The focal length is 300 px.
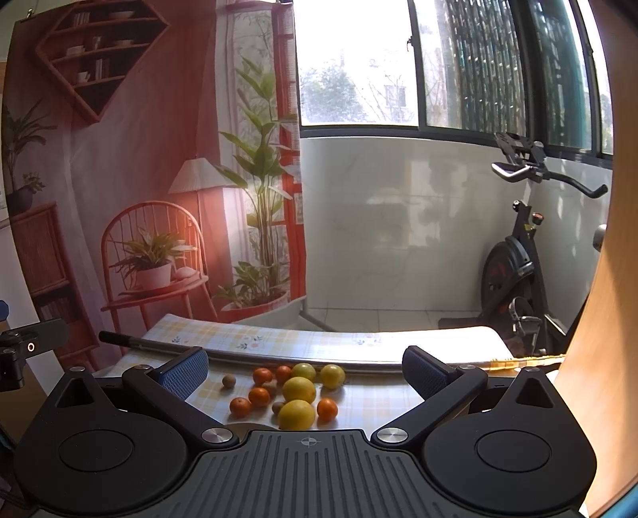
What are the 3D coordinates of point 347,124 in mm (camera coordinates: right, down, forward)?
(221, -843, 1468)

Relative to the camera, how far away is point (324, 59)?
1.30 m

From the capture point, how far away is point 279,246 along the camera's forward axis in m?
1.34

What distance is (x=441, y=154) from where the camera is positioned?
1317 millimetres

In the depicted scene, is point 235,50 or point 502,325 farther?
point 502,325

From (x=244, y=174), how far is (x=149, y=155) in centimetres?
39.4

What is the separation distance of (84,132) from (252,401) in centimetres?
99.4

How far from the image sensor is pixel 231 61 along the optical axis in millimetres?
925

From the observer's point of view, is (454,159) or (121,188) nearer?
(121,188)

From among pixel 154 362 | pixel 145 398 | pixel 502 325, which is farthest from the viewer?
pixel 502 325

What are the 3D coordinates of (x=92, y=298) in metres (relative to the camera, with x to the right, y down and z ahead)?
(-0.797, 0.076, 0.899)

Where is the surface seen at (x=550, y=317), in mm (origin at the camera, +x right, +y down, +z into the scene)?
(892, 143, 813)

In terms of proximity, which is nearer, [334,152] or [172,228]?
[172,228]

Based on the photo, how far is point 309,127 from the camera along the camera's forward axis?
1.49 m

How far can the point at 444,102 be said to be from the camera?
1323mm

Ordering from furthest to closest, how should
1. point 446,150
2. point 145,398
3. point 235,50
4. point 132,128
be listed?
1. point 446,150
2. point 235,50
3. point 132,128
4. point 145,398

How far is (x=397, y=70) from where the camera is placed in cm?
127.1

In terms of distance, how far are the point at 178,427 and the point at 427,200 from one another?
5.194 feet

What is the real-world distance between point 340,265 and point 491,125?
1.27 m

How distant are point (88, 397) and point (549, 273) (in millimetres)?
1560

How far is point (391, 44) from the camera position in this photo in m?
1.20

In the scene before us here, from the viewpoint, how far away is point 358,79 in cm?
133.2

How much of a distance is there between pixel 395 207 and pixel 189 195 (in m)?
1.01
